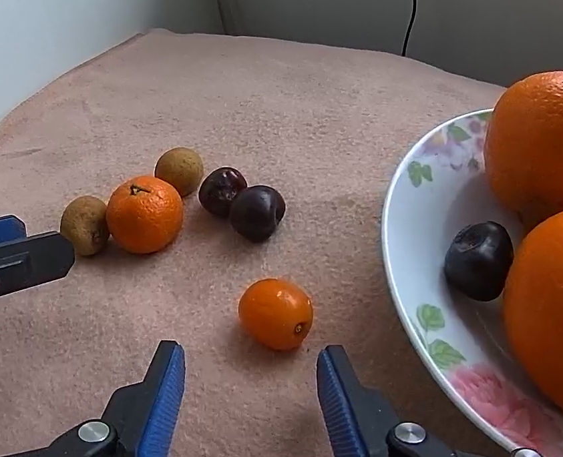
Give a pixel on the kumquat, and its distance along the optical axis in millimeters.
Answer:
(276,313), 137 millimeters

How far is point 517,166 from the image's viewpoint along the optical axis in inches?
5.17

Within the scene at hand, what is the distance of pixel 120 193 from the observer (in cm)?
17.9

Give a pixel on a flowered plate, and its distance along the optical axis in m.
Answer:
(418, 257), 0.138 m

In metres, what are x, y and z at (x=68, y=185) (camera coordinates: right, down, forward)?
(-0.133, -0.029, 0.232)

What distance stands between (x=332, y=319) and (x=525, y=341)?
0.073 meters

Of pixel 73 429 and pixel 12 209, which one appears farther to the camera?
pixel 12 209

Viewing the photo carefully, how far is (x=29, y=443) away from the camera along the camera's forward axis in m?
0.121

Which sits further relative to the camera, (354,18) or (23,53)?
(354,18)

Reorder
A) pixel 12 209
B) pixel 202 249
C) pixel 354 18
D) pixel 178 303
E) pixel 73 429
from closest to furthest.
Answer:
pixel 73 429, pixel 178 303, pixel 202 249, pixel 12 209, pixel 354 18

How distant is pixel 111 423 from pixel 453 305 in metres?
0.111

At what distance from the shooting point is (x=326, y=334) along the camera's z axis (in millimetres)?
149

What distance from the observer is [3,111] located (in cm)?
30.5

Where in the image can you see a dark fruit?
[478, 260]

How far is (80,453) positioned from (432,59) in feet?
1.496

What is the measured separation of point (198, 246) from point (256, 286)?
53 millimetres

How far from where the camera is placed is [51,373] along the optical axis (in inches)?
5.65

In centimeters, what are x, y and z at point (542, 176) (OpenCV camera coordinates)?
(9.2, -1.9, 12.2)

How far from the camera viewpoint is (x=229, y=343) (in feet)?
0.488

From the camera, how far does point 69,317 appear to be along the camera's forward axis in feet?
0.533
